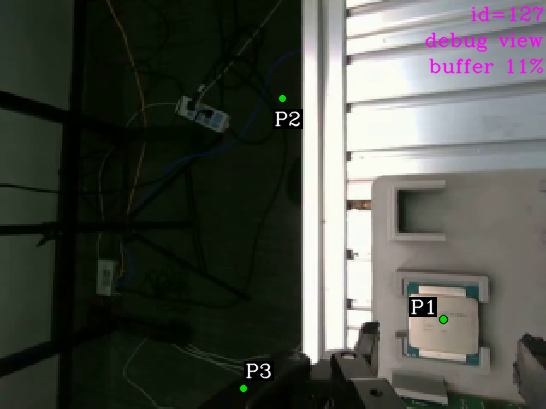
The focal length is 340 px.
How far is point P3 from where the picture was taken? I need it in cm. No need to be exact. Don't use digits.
Nine centimetres.
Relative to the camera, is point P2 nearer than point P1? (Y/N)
N.
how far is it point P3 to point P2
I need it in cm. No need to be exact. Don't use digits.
One hundred five centimetres.
